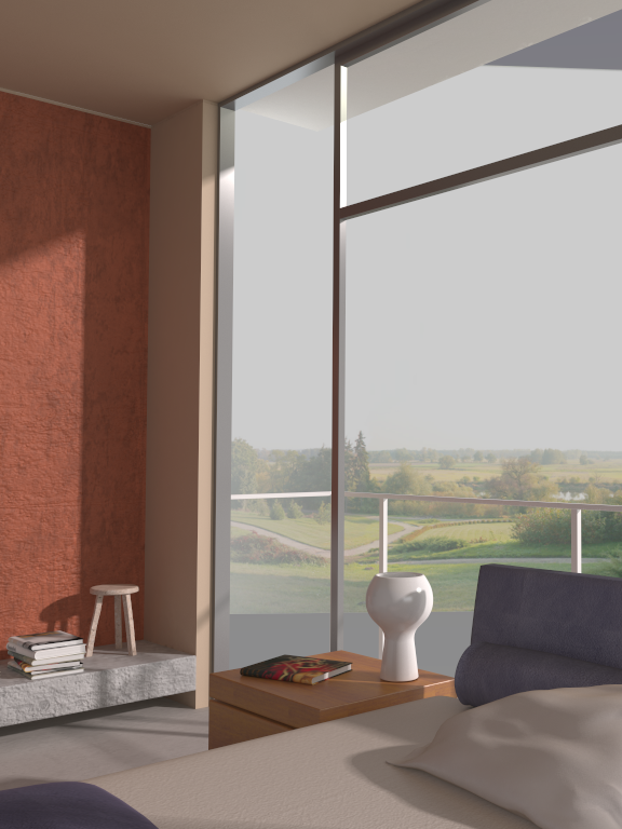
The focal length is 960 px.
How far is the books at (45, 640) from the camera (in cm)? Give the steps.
Opposite edges: (8, 646), (81, 638)
Real span: about 35.0 cm
Apparent span = sqrt((81 - 8)^2 + (646 - 638)^2) = 73 px
Depth = focal length * real span / apparent span = 960 * 35.0 / 73 = 460.3 cm
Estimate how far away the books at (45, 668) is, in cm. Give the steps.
Opposite edges: (7, 666), (83, 669)
Real span: about 36.1 cm
Apparent span = sqrt((83 - 7)^2 + (669 - 666)^2) = 76 px
Depth = focal length * real span / apparent span = 960 * 36.1 / 76 = 456.0 cm
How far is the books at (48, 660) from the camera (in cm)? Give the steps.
Opposite edges: (8, 654), (85, 656)
Real span: about 36.7 cm
Apparent span = sqrt((85 - 8)^2 + (656 - 654)^2) = 77 px
Depth = focal length * real span / apparent span = 960 * 36.7 / 77 = 457.6 cm
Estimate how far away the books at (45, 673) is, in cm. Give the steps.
Opposite edges: (7, 666), (83, 671)
Real span: about 35.9 cm
Apparent span = sqrt((83 - 7)^2 + (671 - 666)^2) = 76 px
Depth = focal length * real span / apparent span = 960 * 35.9 / 76 = 453.5 cm
